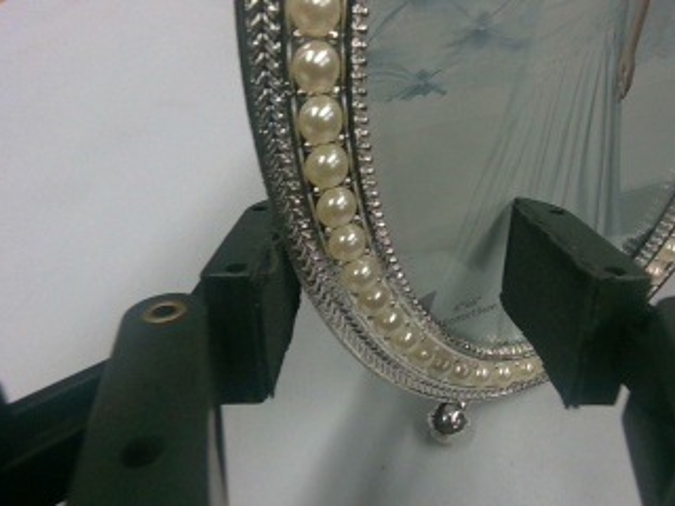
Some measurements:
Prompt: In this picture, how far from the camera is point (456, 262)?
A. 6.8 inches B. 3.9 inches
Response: B.

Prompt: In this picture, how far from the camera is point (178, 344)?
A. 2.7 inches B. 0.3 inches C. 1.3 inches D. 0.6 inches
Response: A.

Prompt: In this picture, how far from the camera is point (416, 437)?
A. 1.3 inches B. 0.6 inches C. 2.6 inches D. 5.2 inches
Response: D.

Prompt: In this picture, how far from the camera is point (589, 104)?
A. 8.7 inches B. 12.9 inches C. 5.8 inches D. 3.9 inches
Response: D.

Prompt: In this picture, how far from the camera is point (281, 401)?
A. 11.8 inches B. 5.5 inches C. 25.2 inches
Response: B.

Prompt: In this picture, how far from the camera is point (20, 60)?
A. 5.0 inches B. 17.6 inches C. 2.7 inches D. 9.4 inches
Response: D.

